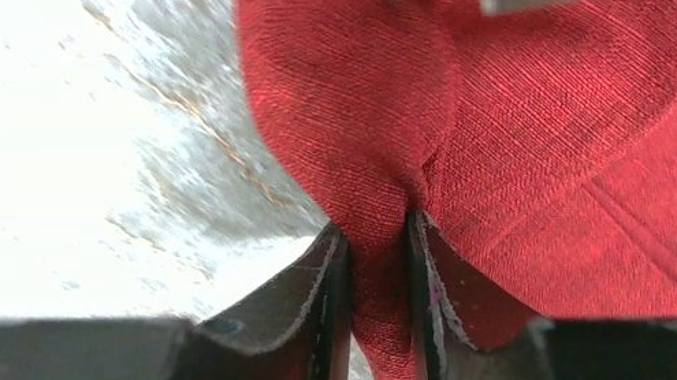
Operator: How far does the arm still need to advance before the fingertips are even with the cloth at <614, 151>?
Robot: 1.5 cm
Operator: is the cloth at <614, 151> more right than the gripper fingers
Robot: Yep
